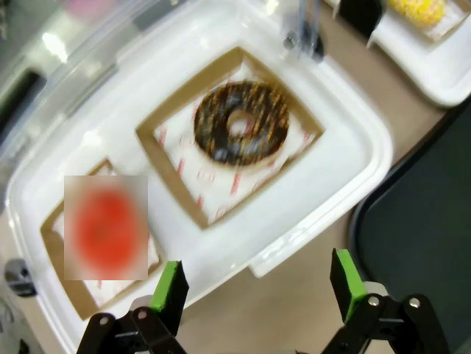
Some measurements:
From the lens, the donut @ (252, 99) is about 24.5 cm away.
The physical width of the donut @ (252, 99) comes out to 9.0 cm.
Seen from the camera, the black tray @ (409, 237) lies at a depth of 23.1 cm.
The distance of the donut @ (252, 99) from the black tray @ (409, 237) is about 21.3 cm.
